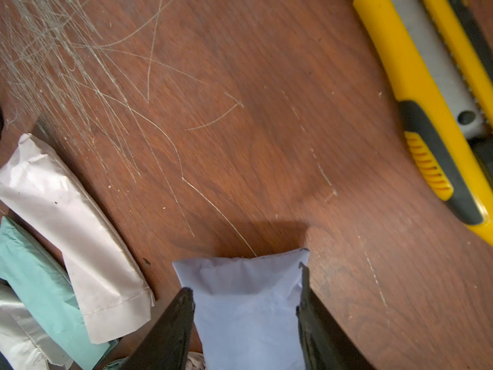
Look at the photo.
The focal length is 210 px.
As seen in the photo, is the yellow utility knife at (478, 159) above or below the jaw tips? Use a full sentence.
In the photo, the yellow utility knife at (478, 159) is above the jaw tips.
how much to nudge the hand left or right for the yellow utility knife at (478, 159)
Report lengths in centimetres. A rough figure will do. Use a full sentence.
The off-center distance of the yellow utility knife at (478, 159) from the gripper centerline is 9 centimetres right.
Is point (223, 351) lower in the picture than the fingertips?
Yes.
